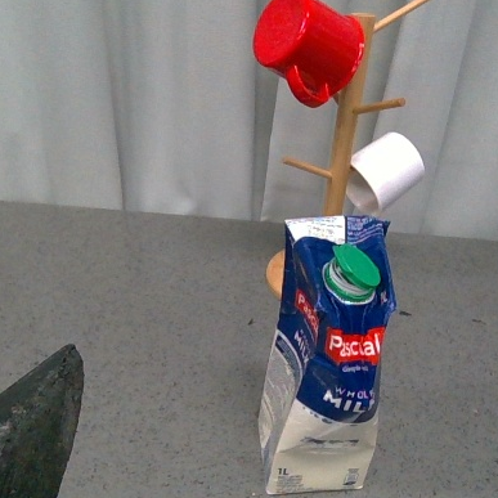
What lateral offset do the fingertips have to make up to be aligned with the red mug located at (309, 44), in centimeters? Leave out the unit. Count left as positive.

-4.3

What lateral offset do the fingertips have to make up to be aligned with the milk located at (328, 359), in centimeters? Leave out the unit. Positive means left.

-3.8

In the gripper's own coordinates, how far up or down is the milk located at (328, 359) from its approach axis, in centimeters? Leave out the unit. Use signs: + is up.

-12.1

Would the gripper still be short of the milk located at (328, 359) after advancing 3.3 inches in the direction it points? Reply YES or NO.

YES

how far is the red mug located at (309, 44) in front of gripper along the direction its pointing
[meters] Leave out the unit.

0.363

